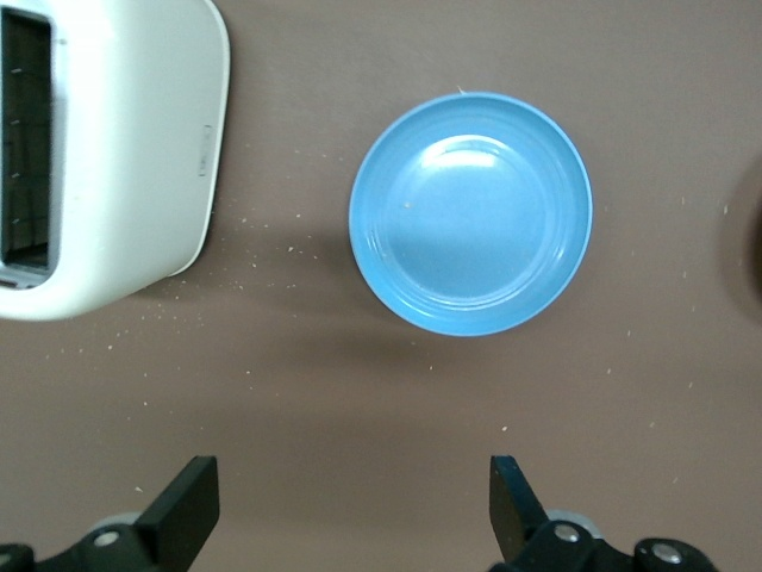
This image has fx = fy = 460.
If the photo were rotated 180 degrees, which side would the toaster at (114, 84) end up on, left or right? Right.
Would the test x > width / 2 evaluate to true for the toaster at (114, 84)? No.
